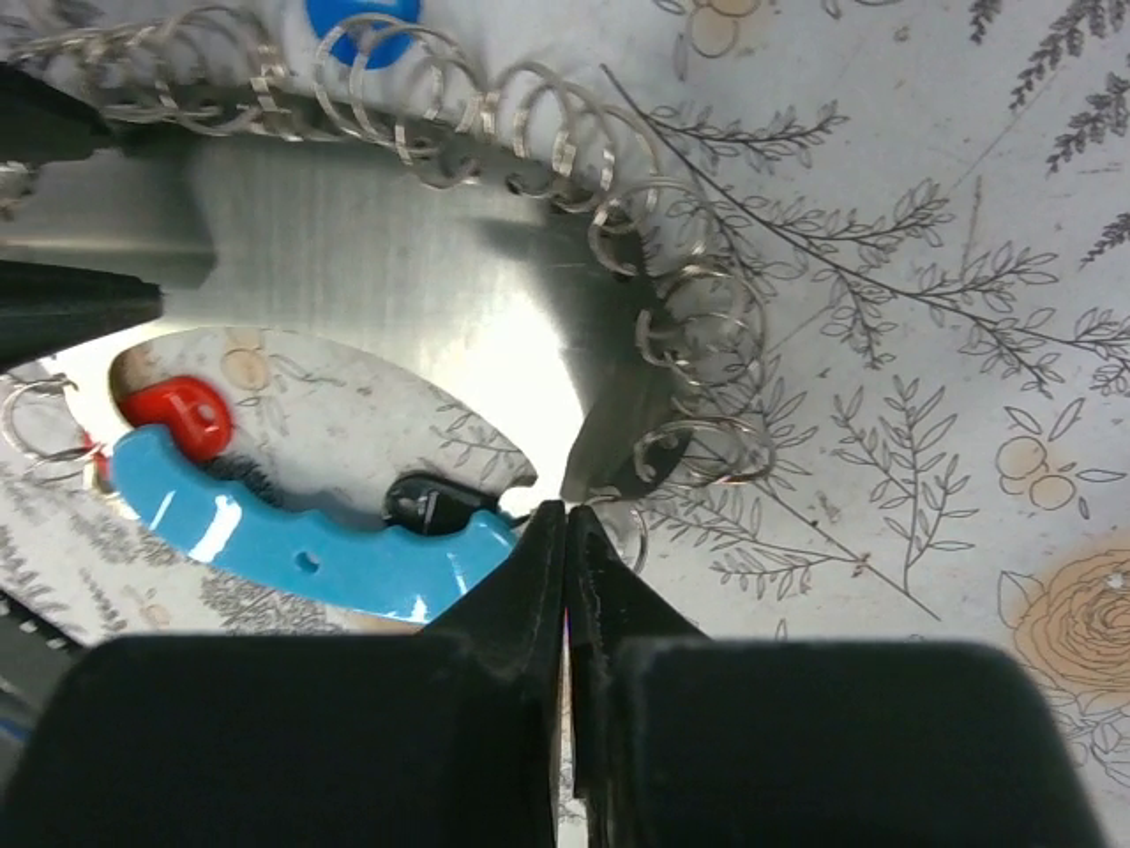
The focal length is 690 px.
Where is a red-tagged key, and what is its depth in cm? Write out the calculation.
Location: (186, 405)
Opposite edges: (144, 389), (230, 441)
Size in the image = sqrt((230 - 144)^2 + (441 - 389)^2) = 100 px
True size ≈ 2.6 cm
Distance from the camera = focal length * true size / size in the image = 690 * 2.6 / 100 = 17.9 cm
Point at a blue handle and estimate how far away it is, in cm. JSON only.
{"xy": [394, 573], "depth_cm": 17.5}
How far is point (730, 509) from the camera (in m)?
0.158
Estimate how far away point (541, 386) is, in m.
0.151
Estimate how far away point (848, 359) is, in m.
0.137
